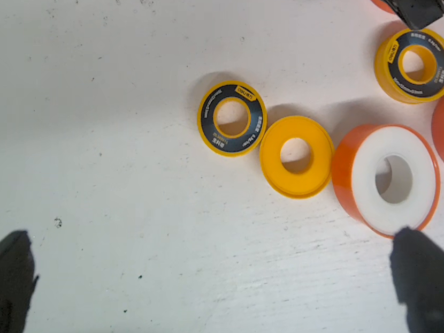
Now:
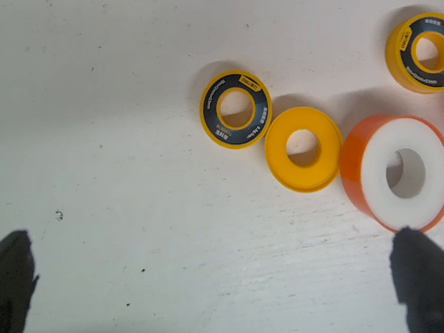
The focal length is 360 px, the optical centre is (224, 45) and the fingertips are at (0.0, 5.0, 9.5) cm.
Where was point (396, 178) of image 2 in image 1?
[385, 184]
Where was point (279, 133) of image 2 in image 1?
[273, 141]
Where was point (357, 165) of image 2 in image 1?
[348, 172]
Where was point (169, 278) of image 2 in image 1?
[166, 284]
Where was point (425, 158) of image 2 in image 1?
[412, 165]
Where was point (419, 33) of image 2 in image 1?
[405, 46]
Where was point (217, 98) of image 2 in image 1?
[214, 108]
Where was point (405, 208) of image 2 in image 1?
[394, 213]
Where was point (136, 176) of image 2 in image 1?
[134, 183]
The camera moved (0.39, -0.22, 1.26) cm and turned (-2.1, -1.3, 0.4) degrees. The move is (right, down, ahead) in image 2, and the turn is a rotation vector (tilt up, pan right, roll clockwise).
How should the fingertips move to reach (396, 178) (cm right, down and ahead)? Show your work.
In image 1: (385, 184)
Lens distortion: small
Without the rotation = (385, 184) rotated by (2.1, 1.3, -0.4) degrees = (394, 169)
Disparity in y = 169 - 178 = -9 px, too small to triangulate
Depth: about 26.2 cm
Right of the camera: about 12.6 cm
Down from the camera: about 9.1 cm
Offset = (right, down, depth) - fingertips = (12.6, 9.1, 26.2) - (0.0, 5.0, 9.5) = (12.6, 4.1, 16.7) cm
Between the fingers? no
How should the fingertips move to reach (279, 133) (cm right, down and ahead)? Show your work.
In image 1: (273, 141)
Lens distortion: small
Without the rotation = (273, 141) rotated by (2.1, 1.3, -0.4) degrees = (281, 127)
Disparity in y = 127 - 133 = -6 px, too small to triangulate
Depth: about 26.1 cm
Right of the camera: about 4.0 cm
Down from the camera: about 5.9 cm
Offset = (right, down, depth) - fingertips = (4.0, 5.9, 26.1) - (0.0, 5.0, 9.5) = (4.0, 0.9, 16.6) cm
Between the fingers? no
